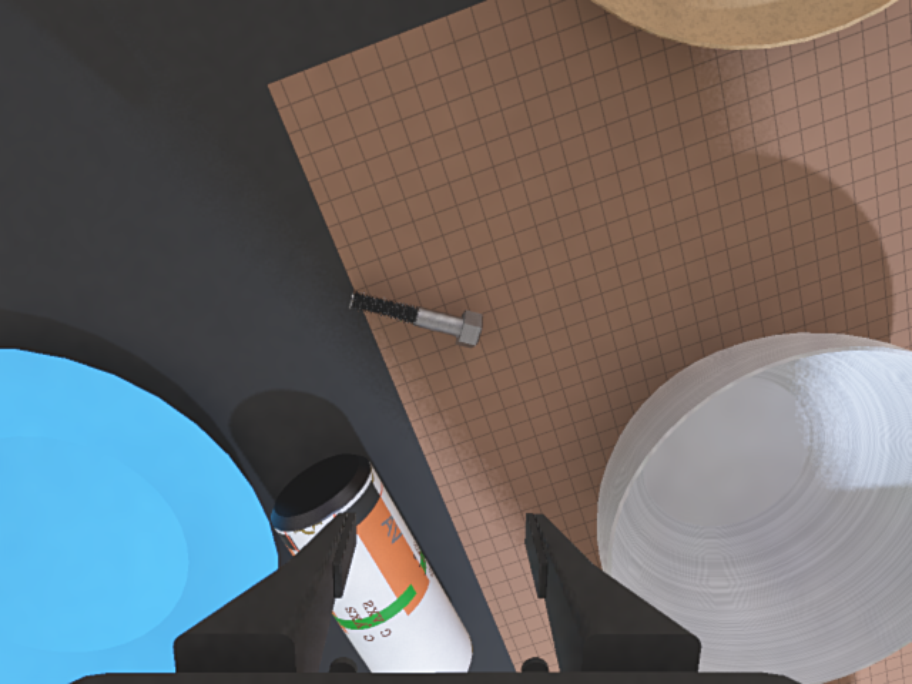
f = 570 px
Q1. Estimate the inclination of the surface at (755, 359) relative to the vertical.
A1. Approx. 3 degrees.

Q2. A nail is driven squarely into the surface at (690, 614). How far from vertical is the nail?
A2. Approx. 64 degrees.

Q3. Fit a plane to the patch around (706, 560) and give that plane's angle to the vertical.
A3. Approx. 47 degrees.

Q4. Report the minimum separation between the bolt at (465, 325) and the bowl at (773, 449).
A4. Approx. 7.8 centimeters.

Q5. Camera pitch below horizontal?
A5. Approx. 70 degrees.

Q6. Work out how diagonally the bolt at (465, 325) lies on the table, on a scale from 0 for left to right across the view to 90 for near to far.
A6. Approx. 16 degrees.

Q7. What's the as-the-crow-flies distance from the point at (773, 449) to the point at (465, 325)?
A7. Approx. 18.8 centimeters.

